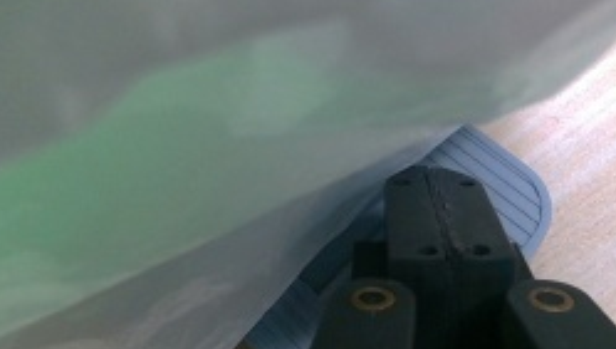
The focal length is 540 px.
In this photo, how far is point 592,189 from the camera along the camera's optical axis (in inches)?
4.68

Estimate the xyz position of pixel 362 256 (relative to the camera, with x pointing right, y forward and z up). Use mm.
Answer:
(9, 87, -13)

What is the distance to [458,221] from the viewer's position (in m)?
0.083

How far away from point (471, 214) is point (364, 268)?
2.0 cm

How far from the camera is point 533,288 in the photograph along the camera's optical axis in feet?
0.227

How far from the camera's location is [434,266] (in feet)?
0.241

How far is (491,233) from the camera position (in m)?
0.079

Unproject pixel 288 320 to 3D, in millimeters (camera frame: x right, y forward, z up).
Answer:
(-3, 102, -27)

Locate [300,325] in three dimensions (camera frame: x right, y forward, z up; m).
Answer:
(-0.001, 0.100, -0.028)

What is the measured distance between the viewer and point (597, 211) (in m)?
0.116

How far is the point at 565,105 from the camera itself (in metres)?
0.130

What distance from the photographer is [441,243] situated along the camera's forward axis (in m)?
0.078

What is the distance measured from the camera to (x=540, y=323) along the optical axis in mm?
61

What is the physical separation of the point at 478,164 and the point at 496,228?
0.136 feet

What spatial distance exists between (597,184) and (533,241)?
2.4cm

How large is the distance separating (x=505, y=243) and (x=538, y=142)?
0.201 ft

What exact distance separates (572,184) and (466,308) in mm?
65
